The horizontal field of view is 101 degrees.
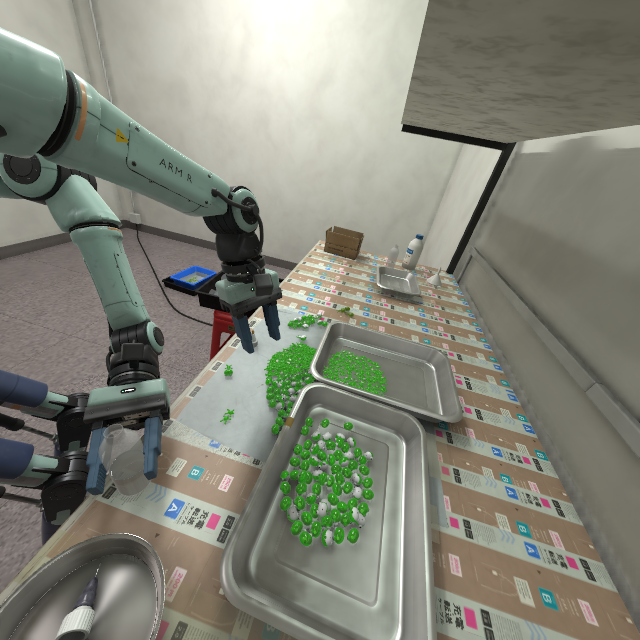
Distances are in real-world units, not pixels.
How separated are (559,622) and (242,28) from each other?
3116 mm

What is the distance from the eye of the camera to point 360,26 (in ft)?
5.84

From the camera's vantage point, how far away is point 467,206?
150.1cm

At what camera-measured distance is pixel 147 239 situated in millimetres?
2866

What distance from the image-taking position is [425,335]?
83.7 cm

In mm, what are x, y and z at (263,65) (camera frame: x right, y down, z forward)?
(-434, -1954, 2007)

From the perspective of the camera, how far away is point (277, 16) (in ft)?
6.07

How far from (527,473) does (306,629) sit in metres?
0.47

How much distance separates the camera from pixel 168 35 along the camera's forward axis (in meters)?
2.05

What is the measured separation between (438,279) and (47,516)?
4.864ft

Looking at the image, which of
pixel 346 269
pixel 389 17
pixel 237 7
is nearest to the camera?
pixel 346 269

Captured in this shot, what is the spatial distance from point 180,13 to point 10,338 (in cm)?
254.9

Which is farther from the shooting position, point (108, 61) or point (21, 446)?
point (108, 61)

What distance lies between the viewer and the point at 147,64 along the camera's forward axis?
2179mm

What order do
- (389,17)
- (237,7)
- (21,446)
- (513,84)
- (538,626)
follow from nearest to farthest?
(538,626) < (513,84) < (21,446) < (389,17) < (237,7)

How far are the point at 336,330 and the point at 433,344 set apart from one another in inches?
12.32

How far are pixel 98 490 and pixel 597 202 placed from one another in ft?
3.52

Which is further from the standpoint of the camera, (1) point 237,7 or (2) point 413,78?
(1) point 237,7

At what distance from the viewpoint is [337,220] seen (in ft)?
8.09

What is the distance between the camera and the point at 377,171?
218.9 cm

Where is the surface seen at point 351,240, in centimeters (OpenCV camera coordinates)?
(15.2, -38.3, 125.8)

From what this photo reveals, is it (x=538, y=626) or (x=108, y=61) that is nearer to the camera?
(x=538, y=626)

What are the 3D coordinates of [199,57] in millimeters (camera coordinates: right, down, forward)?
(-956, -2082, 2073)
